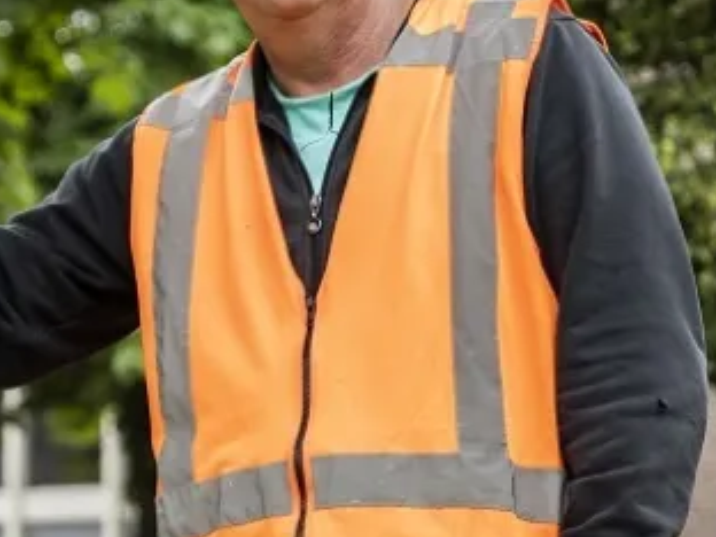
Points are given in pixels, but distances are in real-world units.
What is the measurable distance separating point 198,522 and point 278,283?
0.83 feet

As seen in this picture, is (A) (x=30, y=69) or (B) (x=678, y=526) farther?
(A) (x=30, y=69)

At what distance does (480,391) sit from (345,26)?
426 millimetres

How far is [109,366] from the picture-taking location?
16.2 meters

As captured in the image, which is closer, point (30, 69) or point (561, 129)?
point (561, 129)

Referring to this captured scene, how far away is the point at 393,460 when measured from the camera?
3325mm

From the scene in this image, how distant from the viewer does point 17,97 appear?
15448 mm

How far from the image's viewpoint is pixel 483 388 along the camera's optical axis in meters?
3.34

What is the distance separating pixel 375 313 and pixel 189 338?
23 cm

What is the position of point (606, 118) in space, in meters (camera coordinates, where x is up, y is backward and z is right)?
(0.15, -3.35, 0.24)

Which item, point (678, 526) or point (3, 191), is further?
point (3, 191)

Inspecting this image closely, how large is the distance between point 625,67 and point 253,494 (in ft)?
26.1

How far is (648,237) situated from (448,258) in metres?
0.20

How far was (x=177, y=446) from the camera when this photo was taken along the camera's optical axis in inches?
137

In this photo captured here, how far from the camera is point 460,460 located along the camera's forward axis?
10.9 feet

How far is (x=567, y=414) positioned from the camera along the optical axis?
3.31 meters

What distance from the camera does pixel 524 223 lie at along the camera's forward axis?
11.1ft

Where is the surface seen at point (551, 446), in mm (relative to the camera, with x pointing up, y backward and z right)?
(-173, -3331, 188)

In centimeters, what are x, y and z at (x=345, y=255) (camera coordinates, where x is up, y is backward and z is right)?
(1, -340, -1)

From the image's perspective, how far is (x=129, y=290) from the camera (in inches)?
151

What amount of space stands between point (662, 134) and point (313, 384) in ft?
24.3
